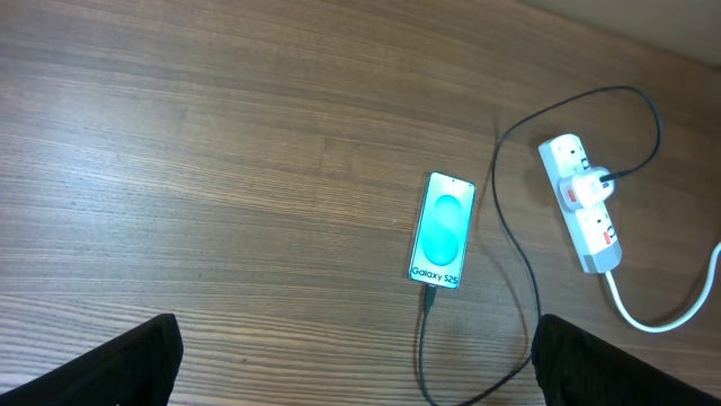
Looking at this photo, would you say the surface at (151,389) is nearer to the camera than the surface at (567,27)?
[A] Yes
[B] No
A
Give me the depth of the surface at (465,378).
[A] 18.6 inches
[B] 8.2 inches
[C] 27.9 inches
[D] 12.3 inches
A
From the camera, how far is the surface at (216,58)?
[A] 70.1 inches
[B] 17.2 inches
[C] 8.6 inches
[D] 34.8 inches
B
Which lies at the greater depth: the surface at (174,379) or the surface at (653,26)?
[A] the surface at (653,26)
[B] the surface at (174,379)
A
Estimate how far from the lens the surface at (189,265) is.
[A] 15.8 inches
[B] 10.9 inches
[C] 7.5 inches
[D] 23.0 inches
A
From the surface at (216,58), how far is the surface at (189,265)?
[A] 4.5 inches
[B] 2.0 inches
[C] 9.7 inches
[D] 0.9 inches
C
